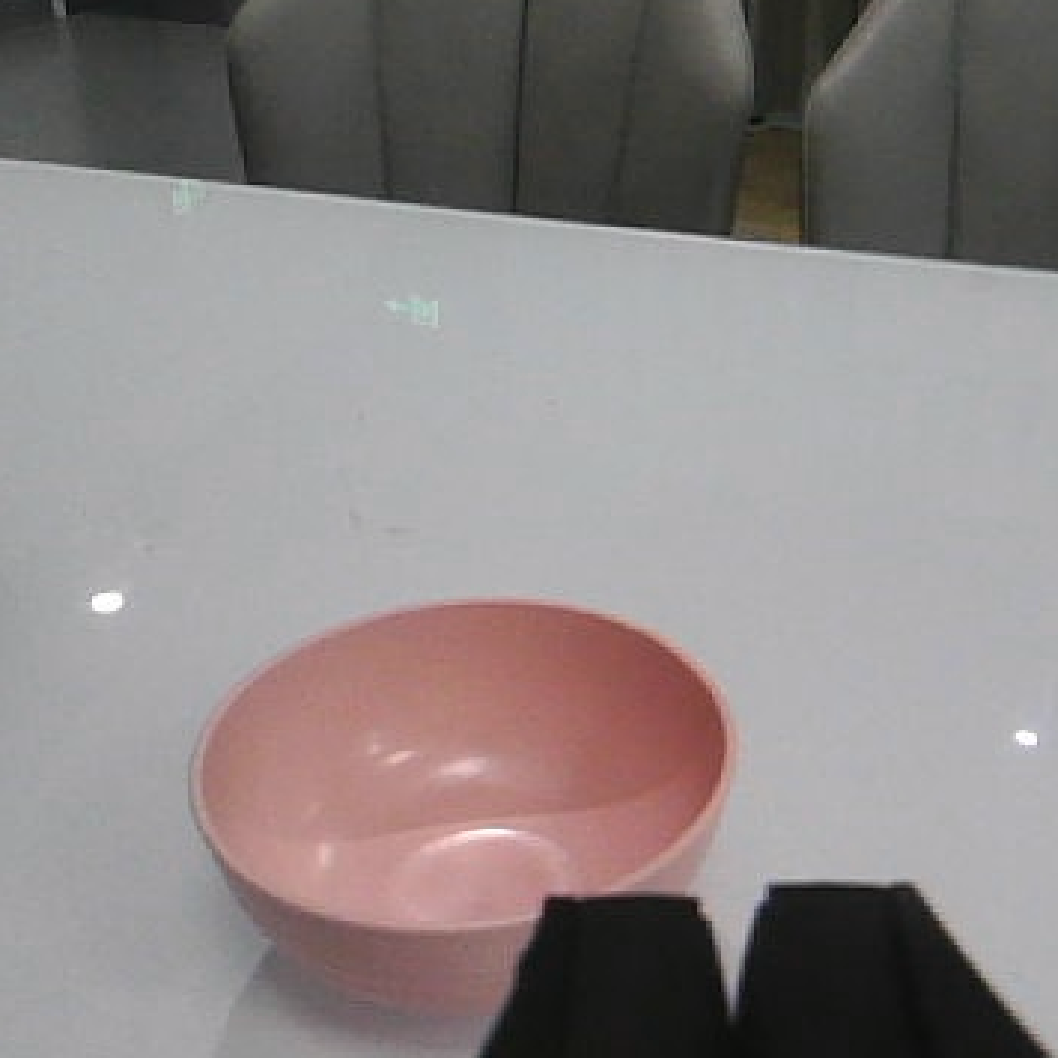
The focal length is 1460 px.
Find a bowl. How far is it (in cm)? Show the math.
Pixel: (430, 770)
Endpoints: (255, 914), (677, 650)
Apparent span = √((677 - 255)² + (914 - 650)²) = 498 px
Physical span ≈ 13.2 cm
Distance = focal length · physical span / apparent span = 1460 · 13.2 / 498 = 38.7 cm
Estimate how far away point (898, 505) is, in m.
0.610
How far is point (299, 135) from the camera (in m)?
1.315
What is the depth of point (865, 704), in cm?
48.8
